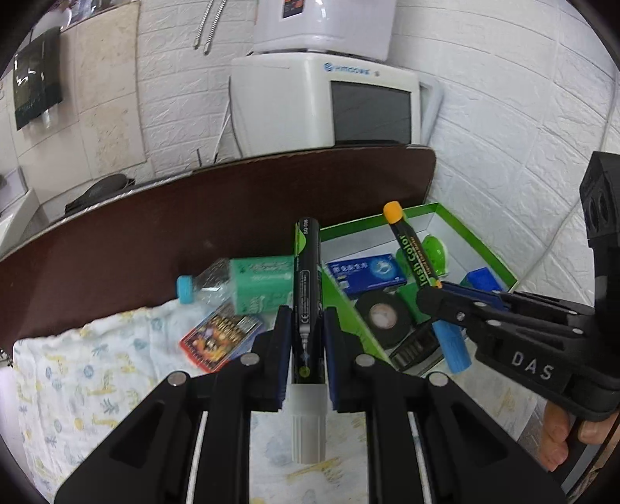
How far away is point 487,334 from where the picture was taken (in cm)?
7.8

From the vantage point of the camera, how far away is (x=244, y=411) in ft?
0.18

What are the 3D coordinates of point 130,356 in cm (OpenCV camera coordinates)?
(-21.4, 12.3, 20.6)

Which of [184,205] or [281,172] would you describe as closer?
[184,205]

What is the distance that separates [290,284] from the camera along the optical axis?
0.803ft

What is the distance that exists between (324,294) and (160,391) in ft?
0.71

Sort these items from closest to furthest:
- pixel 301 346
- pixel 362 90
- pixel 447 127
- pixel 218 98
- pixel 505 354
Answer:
pixel 505 354, pixel 301 346, pixel 362 90, pixel 447 127, pixel 218 98

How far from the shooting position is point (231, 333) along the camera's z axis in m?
0.24

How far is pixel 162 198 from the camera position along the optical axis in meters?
0.18

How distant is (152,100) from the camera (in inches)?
17.25

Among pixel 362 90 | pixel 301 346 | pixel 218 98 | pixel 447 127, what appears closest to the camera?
pixel 301 346

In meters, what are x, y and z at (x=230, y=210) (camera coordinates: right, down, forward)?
(-0.077, -0.041, 0.221)

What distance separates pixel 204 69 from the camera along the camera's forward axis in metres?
0.46

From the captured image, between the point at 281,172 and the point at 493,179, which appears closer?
the point at 281,172

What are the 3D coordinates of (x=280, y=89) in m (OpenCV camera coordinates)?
(-0.042, -0.228, 0.278)

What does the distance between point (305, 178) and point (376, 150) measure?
97 mm

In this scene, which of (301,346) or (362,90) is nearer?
(301,346)

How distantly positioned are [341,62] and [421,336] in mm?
335

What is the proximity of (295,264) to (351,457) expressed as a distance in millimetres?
201

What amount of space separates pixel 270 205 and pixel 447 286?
0.595 ft

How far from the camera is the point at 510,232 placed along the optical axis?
26.9cm

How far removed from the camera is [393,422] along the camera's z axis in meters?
0.05

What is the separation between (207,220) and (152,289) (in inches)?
4.22
